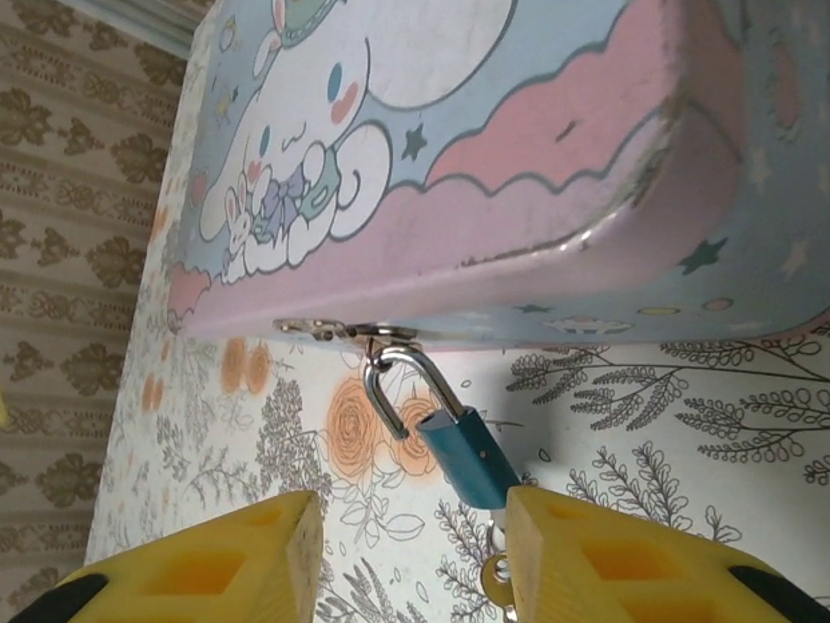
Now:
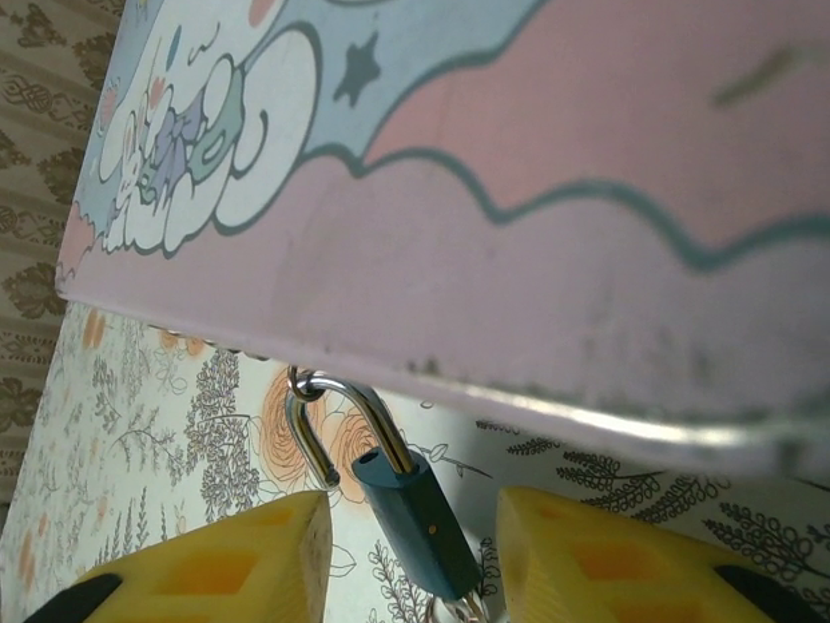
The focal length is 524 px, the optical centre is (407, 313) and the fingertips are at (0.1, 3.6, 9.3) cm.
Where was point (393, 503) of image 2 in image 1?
[451, 442]
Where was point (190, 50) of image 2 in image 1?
[282, 141]
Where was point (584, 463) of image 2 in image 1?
[589, 396]
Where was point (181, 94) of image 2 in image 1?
[280, 169]
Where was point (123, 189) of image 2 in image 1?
[235, 240]
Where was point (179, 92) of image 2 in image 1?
[278, 169]
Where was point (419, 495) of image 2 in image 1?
[470, 427]
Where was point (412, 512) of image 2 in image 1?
[467, 439]
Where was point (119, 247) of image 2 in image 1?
[242, 277]
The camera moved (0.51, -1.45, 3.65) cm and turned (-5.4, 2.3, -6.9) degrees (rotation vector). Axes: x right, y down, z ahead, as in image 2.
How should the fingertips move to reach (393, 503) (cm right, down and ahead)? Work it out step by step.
Same point in image 1: (451, 442)
Lens distortion: small
With the camera's turn undone = (451, 442) rotated by (5.4, -2.3, 6.9) degrees = (417, 394)
Shift in y = 394 − 503 = -109 px
Pixels from centre = 394 − 313 = 81 px
Depth = (focal length × move down − pixels from centre × move ahead) / shift = (524 × (-1.45) − 81 × 3.65) / (-109) = (-759.8 − 295.65) / (-109) = -1055.45 / (-109) = 9.7 cm
Right of the camera = (x − centre x) × depth / focal length = (393 − 407) × 9.7 / 524 = -0.3 cm
Down from the camera = (y − centre y) × depth / focal length = (503 − 313) × 9.7 / 524 = 3.5 cm
Offset = (right, down, depth) − fingertips = (-0.3, 3.5, 9.7) − (0.1, 3.6, 9.3) = (-0.4, -0.1, 0.4) cm
Between the fingers? yes
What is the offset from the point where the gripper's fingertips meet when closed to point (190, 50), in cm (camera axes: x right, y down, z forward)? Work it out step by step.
Same point in image 1: (282, 141)
Lens distortion: small
With the camera's turn undone = (282, 141) rotated by (5.4, -2.3, 6.9) degrees = (280, 66)
Shift in x = 280 − 190 = 90 px
Pixels from centre = 280 − 407 = -127 px
Depth = (focal length × move right − pixels from centre × move ahead) / shift = (524 × 0.51 − (-127) × 3.65) / 90 = (267.24 − (-463.55)) / 90 = 730.79 / 90 = 8.1 cm
Right of the camera = (x − centre x) × depth / focal length = (190 − 407) × 8.1 / 524 = -3.4 cm
Down from the camera = (y − centre y) × depth / focal length = (50 − 313) × 8.1 / 524 = -4.1 cm
Offset = (right, down, depth) − fingertips = (-3.4, -4.1, 8.1) − (0.1, 3.6, 9.3) = (-3.5, -7.7, -1.2) cm
Between the fingers? no
